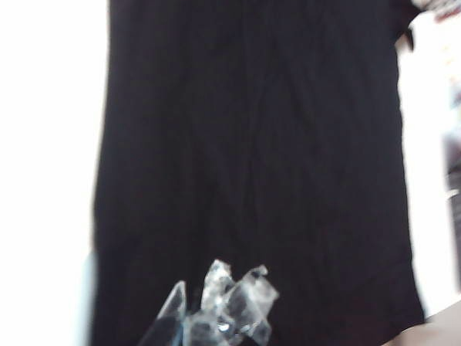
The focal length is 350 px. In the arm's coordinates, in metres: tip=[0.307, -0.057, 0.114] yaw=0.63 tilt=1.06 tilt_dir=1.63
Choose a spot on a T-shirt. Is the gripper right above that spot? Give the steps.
T-shirt: pixel (255, 153)
Where the gripper would land: (60, 290)
Gap right in the picture ~ 0.127 m
Gap up in the picture ~ 0.097 m
Picture right, in the arm's axes = (cos(yaw), sin(yaw)) = (cos(0.63), sin(0.63)) = (0.808, 0.589)
Picture up, in the arm's axes = (-sin(yaw), cos(yaw)) = (-0.589, 0.808)
Move = gap right * picture right + gap up * picture up = 0.127 * (0.808, 0.589) + 0.097 * (-0.589, 0.808) = (0.045, 0.153) m
Target = tip + move = (0.307, -0.057) + (0.045, 0.153) = (0.352, 0.096) m
Length of the move = sqrt(0.045**2 + 0.153**2) = 0.159 m
Lined up (within 0.02 m)? 0.159 >= 0.02, so no
